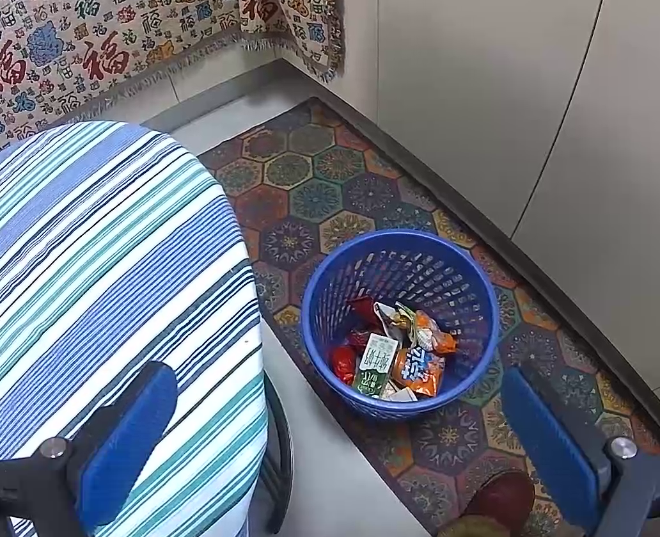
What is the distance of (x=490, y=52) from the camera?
48.7 centimetres

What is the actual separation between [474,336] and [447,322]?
3.96 inches

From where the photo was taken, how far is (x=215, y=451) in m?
0.203

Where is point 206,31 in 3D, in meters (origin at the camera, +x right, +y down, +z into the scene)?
(-0.339, -0.632, 0.873)

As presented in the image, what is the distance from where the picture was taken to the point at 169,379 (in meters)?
0.104

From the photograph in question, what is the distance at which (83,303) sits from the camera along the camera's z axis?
0.261 metres

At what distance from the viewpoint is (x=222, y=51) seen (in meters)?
0.961

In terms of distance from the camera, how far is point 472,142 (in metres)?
0.647

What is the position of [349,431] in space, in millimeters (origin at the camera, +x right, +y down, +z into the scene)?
(33, 288, 647)

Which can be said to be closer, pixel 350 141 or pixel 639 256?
pixel 639 256

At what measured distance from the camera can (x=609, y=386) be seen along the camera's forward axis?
618 mm

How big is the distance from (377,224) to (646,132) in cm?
59.6

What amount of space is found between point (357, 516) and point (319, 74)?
0.957 meters

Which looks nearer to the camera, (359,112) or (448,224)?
(448,224)

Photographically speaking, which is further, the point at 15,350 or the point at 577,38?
the point at 577,38

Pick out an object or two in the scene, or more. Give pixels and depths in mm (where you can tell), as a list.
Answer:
- striped blue cloth (57, 291): 267 mm
- small carton (376, 356): 614 mm
- blue mesh basket (400, 278)

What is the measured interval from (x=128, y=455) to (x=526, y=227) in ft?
2.324

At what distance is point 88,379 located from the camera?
0.227 metres
